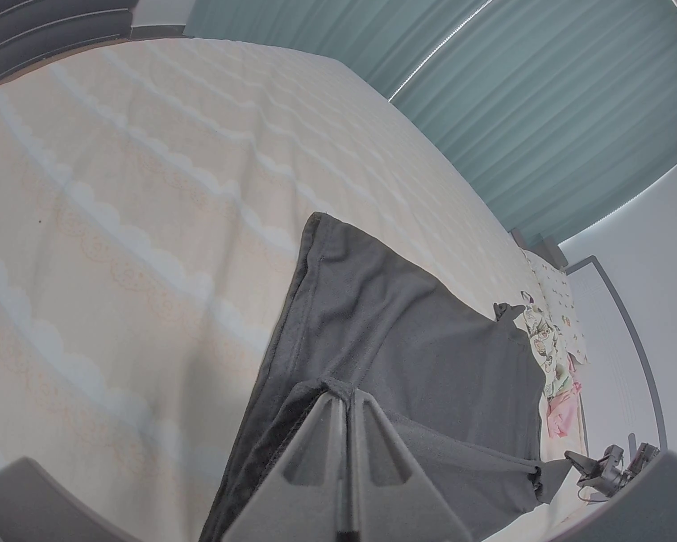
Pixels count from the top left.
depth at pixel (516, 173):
50 inches
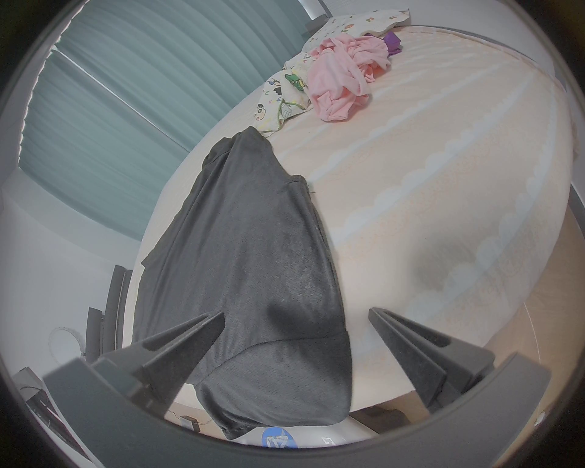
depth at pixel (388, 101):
6 inches
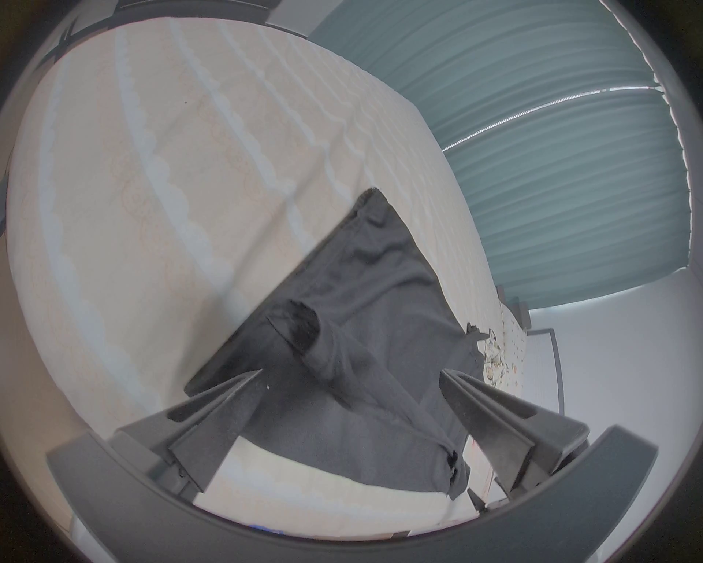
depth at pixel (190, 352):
3 inches
